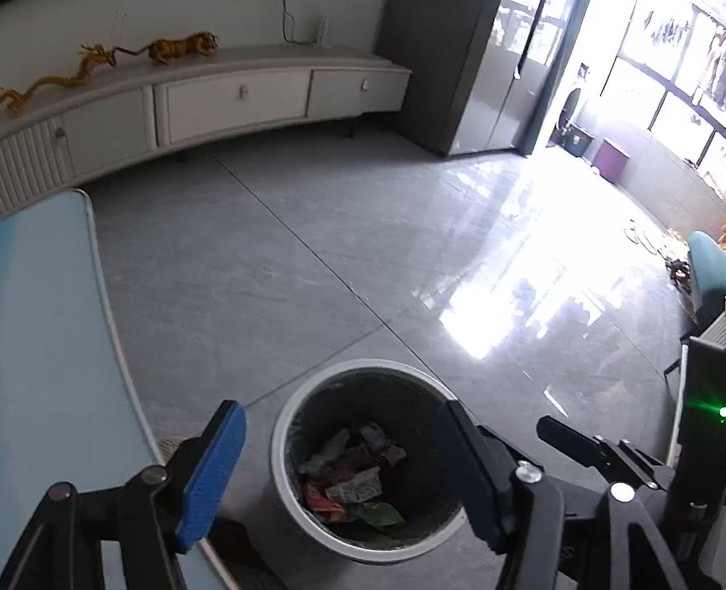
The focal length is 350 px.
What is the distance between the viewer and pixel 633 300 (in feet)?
4.163

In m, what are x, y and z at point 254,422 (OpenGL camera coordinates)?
(-0.201, -0.239, -0.603)

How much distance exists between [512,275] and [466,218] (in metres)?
0.303

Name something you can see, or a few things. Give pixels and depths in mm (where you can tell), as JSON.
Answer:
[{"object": "grey tiled floor", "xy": [290, 271], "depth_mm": 885}, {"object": "green indicator light", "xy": [724, 412]}, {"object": "light-blue table", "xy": [5, 356]}]

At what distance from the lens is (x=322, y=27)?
1237 millimetres

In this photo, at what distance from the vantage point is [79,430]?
0.428ft

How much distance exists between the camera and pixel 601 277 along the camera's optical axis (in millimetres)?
1299

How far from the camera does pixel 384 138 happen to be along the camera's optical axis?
5.370 ft

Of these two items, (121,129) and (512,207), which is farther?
(512,207)

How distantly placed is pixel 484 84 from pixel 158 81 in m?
1.364

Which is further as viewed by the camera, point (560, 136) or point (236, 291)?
point (560, 136)

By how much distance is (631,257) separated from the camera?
1572 mm

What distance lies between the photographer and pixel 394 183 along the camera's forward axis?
1.325 meters

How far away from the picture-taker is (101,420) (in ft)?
0.457

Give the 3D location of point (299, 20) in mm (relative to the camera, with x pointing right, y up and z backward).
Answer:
(-256, 1227, -1180)

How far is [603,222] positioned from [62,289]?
7.751ft

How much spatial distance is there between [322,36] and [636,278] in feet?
6.367

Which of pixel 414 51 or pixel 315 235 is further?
pixel 414 51
